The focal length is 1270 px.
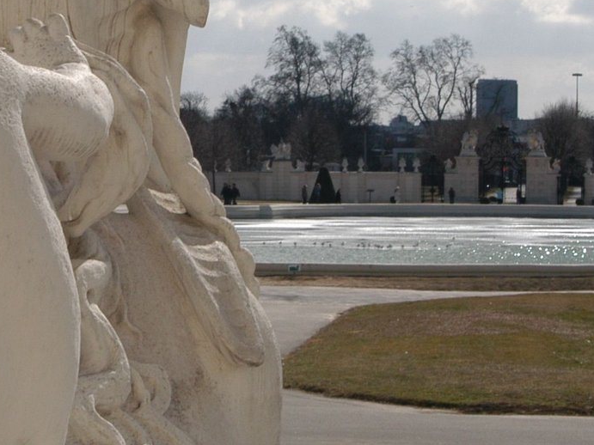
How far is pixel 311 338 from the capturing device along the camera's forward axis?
1532 cm

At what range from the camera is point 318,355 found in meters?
13.9

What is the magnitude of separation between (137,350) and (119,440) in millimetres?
616

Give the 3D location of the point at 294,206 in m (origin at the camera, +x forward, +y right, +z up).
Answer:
(51.57, -0.11, 0.65)

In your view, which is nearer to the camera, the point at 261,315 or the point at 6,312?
the point at 6,312

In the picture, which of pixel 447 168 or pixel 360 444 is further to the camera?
pixel 447 168

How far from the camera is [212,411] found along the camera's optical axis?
13.2 ft

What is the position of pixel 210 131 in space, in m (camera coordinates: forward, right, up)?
(71.60, -4.90, 5.18)

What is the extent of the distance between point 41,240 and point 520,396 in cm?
927

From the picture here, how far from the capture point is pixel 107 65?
3758 millimetres

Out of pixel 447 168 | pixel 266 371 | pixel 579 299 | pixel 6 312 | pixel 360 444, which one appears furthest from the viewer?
pixel 447 168

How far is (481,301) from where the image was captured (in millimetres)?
19159

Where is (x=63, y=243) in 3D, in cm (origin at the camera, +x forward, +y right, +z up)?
(287, -53, -5)

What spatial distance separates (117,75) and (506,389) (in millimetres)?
8702

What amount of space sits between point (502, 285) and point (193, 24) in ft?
60.2

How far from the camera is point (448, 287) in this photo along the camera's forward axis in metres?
22.1

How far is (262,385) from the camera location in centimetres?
418

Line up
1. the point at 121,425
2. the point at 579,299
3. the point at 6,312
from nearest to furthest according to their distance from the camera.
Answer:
the point at 6,312
the point at 121,425
the point at 579,299

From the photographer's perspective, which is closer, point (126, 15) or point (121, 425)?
point (121, 425)

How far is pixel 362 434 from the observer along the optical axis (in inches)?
392

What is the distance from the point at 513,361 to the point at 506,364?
282 millimetres

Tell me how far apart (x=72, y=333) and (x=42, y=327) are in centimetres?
11

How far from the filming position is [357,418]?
10.6 m
